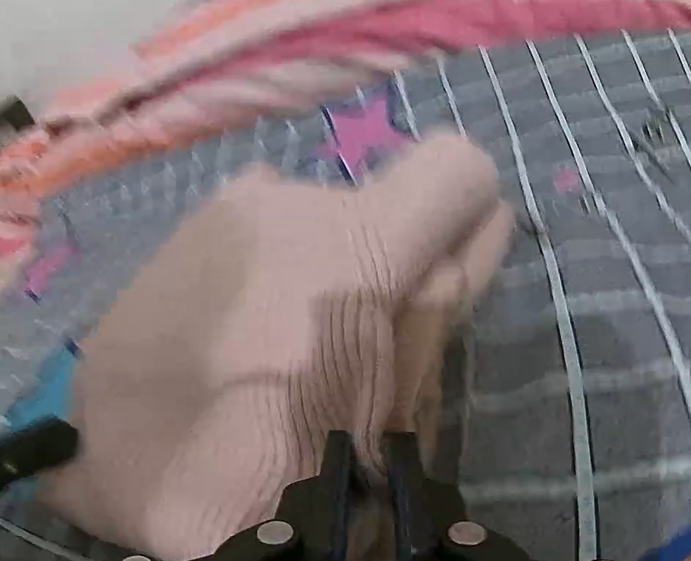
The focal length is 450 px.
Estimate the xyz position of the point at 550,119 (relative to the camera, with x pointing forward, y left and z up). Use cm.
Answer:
(31.7, -15.8, 13.1)

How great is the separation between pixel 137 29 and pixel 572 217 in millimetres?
988

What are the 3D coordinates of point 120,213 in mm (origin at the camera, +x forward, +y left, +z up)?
(555, 303, 96)

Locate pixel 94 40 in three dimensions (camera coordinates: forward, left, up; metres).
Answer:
(0.879, 0.618, 0.605)

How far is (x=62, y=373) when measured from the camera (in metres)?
0.295

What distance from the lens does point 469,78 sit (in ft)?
1.208

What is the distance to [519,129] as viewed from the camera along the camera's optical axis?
0.327 m

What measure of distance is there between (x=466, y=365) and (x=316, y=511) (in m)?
0.101

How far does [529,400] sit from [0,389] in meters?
0.428

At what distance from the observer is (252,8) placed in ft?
1.512

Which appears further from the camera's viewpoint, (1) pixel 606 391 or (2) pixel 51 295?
(2) pixel 51 295

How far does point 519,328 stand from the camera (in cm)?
17.3

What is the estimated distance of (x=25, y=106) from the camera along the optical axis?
1100 millimetres

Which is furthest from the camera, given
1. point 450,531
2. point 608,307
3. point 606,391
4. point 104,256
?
point 104,256

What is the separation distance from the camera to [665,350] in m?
0.136

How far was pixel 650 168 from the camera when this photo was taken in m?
0.255

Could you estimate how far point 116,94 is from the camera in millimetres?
557

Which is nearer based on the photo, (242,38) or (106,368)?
(106,368)

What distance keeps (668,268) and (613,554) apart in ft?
0.450

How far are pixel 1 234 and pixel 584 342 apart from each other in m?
1.060

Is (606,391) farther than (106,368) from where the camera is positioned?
No

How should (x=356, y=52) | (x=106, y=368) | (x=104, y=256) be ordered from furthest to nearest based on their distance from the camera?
(x=104, y=256), (x=356, y=52), (x=106, y=368)

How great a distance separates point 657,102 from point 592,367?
0.268 m
